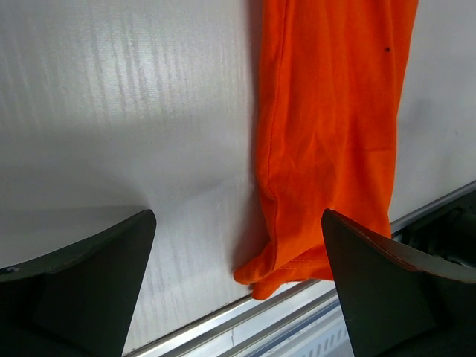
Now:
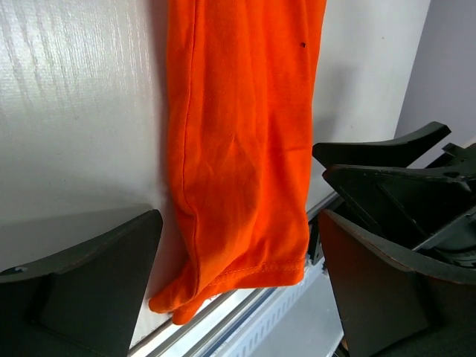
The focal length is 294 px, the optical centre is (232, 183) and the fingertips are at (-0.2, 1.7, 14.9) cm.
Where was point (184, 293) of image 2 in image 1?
[263, 268]
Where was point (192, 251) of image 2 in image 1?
[272, 233]
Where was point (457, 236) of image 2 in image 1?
out of view
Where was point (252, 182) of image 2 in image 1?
[330, 177]
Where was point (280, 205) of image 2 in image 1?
[360, 203]
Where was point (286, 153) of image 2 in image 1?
[368, 153]
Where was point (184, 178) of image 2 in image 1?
[269, 168]
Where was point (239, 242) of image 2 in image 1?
[315, 231]
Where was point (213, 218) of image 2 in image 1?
[292, 205]
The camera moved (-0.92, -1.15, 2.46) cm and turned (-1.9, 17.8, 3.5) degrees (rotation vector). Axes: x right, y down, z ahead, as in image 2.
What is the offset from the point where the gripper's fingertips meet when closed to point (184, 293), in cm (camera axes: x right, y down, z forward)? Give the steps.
In image 1: (263, 268)
Lens distortion: small
Corrected for the turn = (263, 268) rotated by (1.9, -17.8, -3.5) degrees = (176, 259)
Shift in y = 259 - 293 = -34 px
Pixels from centre = 259 - 183 = 76 px
Depth = (focal length × move down - pixels from centre × move ahead) / shift = (294 × (-1.15) - 76 × 2.46) / (-34) = (-338.1 - 186.96) / (-34) = -525.06 / (-34) = 15.4 cm
Right of the camera = (x - centre x) × depth / focal length = (184 - 232) × 15.4 / 294 = -2.5 cm
Down from the camera = (y - centre y) × depth / focal length = (293 - 183) × 15.4 / 294 = 5.8 cm
From the fingertips = (right, down, depth) - fingertips = (-2.5, 5.8, 15.4) - (-0.2, 1.7, 14.9) = (-2.3, 4.1, 0.5) cm
Between the fingers? no
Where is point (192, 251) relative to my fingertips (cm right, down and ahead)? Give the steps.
In image 1: (272, 233)
Lens distortion: small
Corrected for the turn = (272, 233) rotated by (1.9, -17.8, -3.5) degrees = (183, 223)
Shift in y = 223 - 251 = -28 px
Pixels from centre = 223 - 183 = 40 px
Depth = (focal length × move down - pixels from centre × move ahead) / shift = (294 × (-1.15) - 40 × 2.46) / (-28) = (-338.1 - 98.4) / (-28) = -436.5 / (-28) = 15.6 cm
Right of the camera = (x - centre x) × depth / focal length = (192 - 232) × 15.6 / 294 = -2.1 cm
Down from the camera = (y - centre y) × depth / focal length = (251 - 183) × 15.6 / 294 = 3.6 cm
From the fingertips = (right, down, depth) - fingertips = (-2.1, 3.6, 15.6) - (-0.2, 1.7, 14.9) = (-1.9, 1.9, 0.7) cm
Between the fingers? maybe
